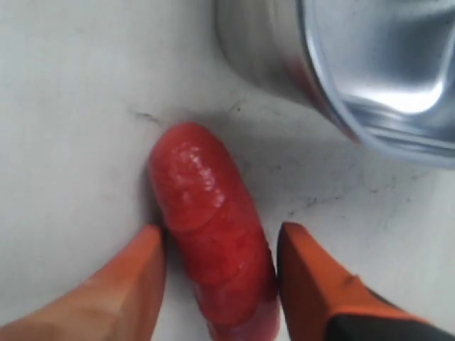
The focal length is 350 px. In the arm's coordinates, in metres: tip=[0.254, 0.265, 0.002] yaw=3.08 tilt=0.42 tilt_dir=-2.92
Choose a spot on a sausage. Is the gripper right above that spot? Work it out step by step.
Sausage: at (213, 226)
Spot straight below the gripper: (224, 248)
Error right in the picture ≈ -0.010 m
Error up in the picture ≈ 0.016 m
Picture right, in the arm's axes = (cos(yaw), sin(yaw)) = (cos(3.08), sin(3.08)) = (-0.998, 0.062)
Picture up, in the arm's axes = (-sin(yaw), cos(yaw)) = (-0.062, -0.998)
Move = error right * picture right + error up * picture up = -0.010 * (-0.998, 0.062) + 0.016 * (-0.062, -0.998) = (0.009, -0.017) m
Goal = tip + move = (0.254, 0.265) + (0.009, -0.017) = (0.263, 0.248) m
Length of the move = sqrt(0.009^2 + (-0.017)^2) = 0.019 m
Lined up (within 0.02 m)? 0.019 < 0.02, so yes
